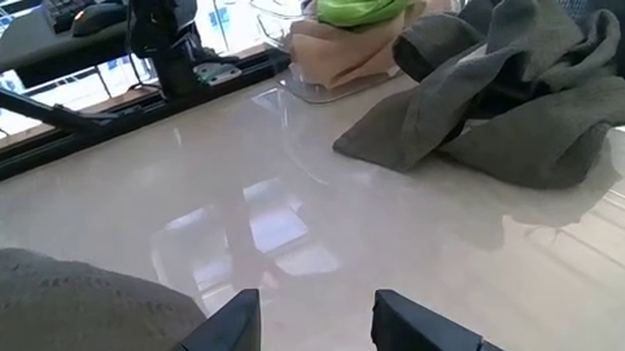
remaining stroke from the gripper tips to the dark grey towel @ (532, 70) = 240 mm
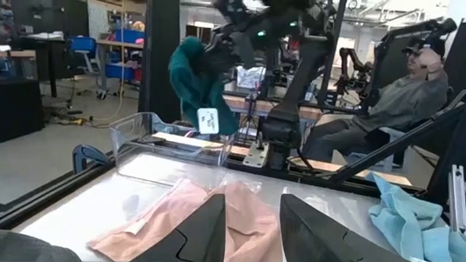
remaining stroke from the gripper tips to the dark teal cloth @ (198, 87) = 434 mm
